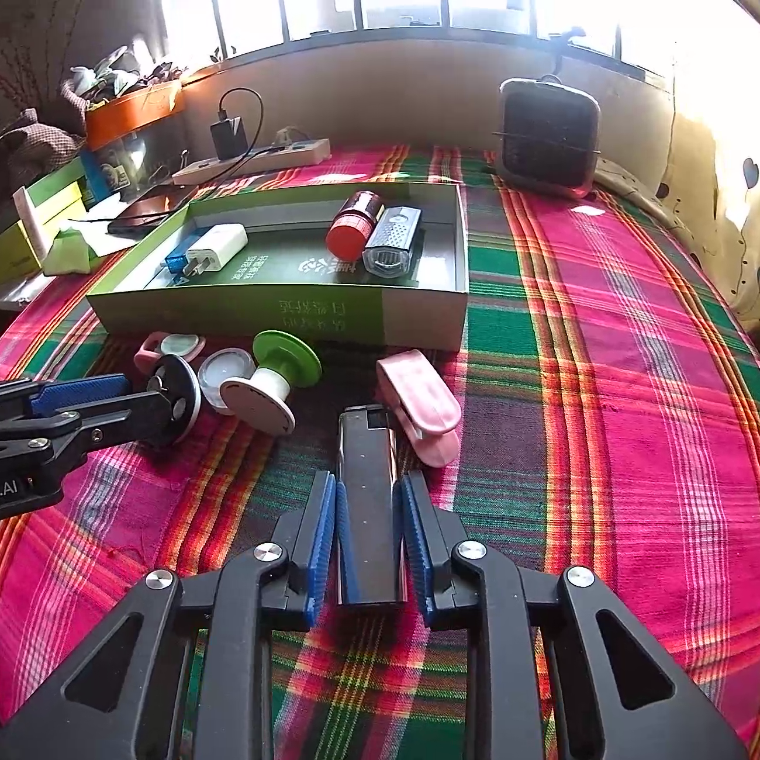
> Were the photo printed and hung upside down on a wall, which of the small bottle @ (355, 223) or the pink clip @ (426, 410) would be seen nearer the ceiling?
the pink clip
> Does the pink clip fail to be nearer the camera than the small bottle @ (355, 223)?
no
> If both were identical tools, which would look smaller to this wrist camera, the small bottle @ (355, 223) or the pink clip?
the small bottle
